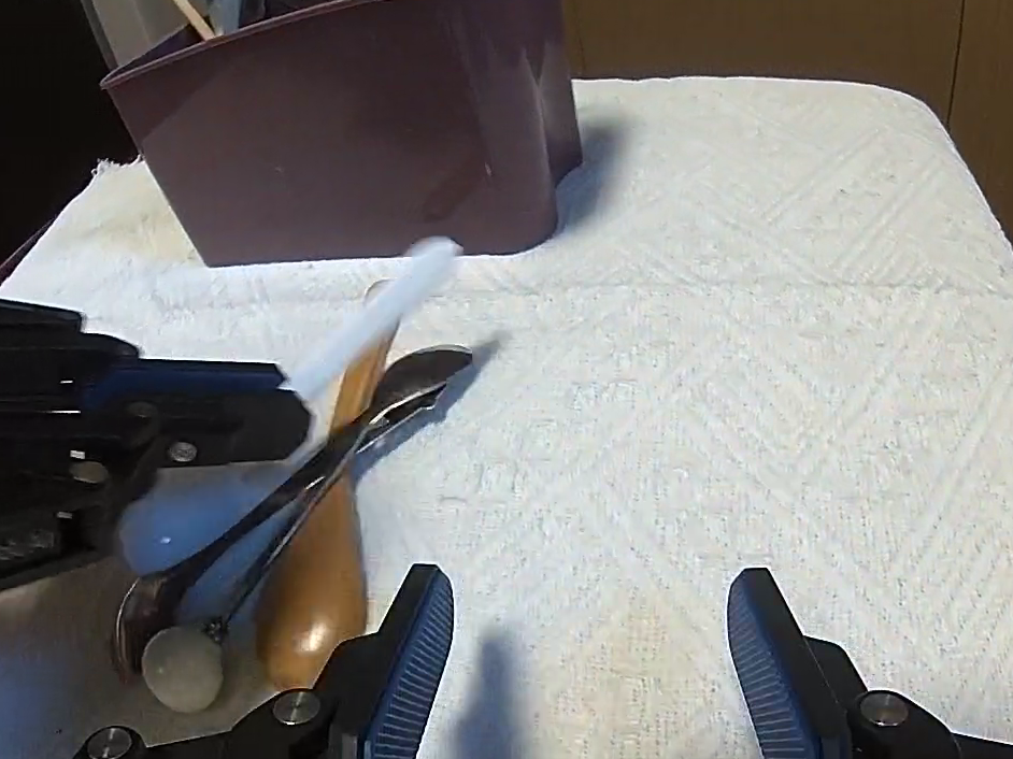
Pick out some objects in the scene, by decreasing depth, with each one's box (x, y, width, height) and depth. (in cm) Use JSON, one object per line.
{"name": "metal spoon", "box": [112, 346, 361, 335], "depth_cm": 19.2}
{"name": "wooden spoon", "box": [256, 332, 139, 358], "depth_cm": 14.8}

